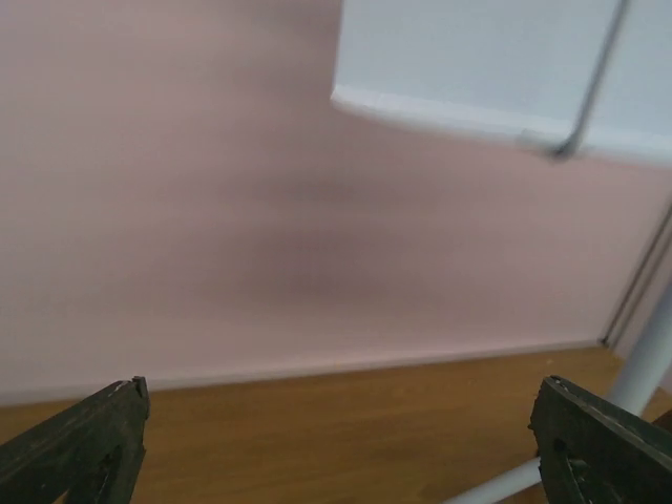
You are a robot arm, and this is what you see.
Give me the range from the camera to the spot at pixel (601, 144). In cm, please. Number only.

11.7

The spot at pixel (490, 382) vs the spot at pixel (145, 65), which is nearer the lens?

spot at pixel (145, 65)

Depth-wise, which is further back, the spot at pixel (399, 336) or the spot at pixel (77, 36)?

spot at pixel (399, 336)

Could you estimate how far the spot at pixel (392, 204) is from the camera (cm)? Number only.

60.5

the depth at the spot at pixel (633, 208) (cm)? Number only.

75.5

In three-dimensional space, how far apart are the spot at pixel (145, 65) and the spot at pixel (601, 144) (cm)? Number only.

46.7

